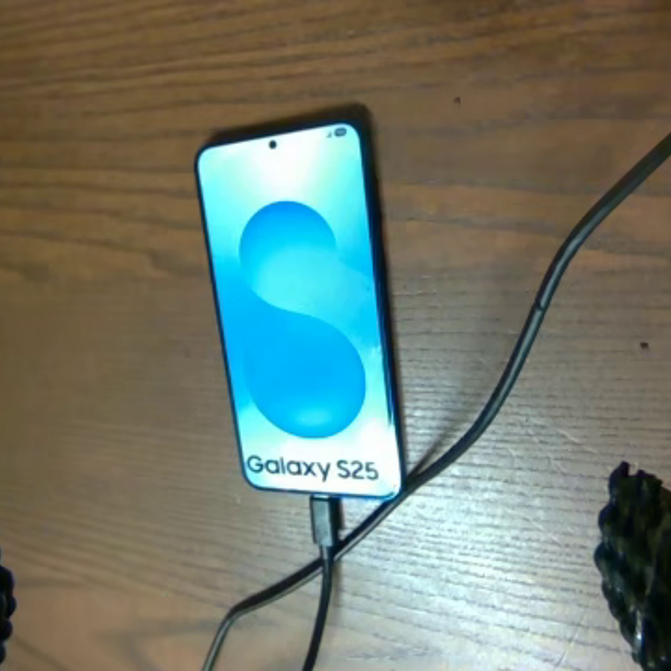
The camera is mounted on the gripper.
end effector to the phone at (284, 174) axial ... 17.5 cm
Cam-frame TCP up/down to face the phone ... up
